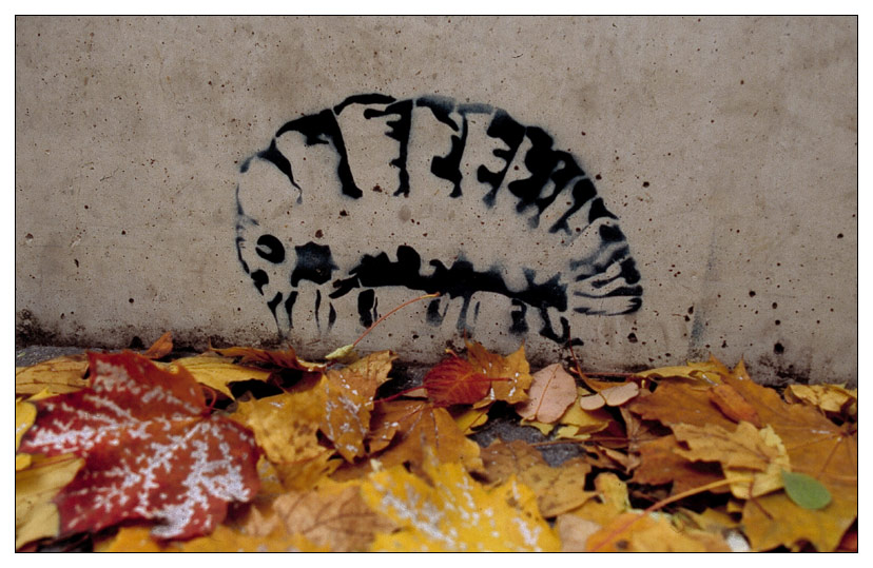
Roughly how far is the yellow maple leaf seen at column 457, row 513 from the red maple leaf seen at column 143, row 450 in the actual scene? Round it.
17 centimetres

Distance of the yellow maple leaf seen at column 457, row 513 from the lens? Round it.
36 centimetres

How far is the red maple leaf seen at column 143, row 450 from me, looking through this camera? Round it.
38 centimetres

